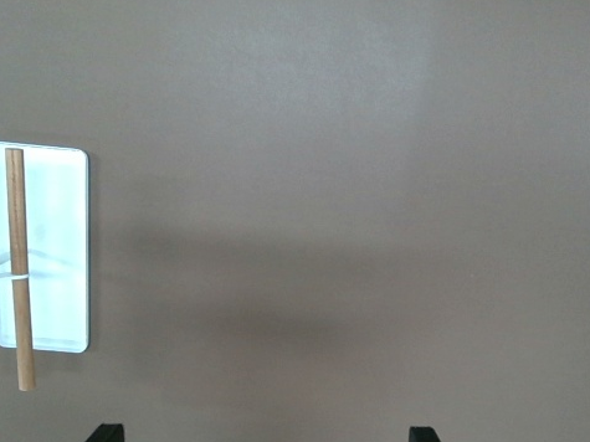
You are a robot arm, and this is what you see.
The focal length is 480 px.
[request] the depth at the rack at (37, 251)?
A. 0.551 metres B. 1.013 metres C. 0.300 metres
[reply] A.
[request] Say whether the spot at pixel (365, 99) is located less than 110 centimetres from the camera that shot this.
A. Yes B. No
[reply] A.
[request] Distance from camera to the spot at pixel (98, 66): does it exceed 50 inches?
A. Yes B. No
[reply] B.
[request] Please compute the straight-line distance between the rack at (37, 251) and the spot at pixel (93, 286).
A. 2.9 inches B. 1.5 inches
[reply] A.
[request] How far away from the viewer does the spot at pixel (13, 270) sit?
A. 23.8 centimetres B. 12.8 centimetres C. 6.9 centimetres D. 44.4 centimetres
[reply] D.
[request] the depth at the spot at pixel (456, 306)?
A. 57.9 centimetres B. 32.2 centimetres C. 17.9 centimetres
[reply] A.
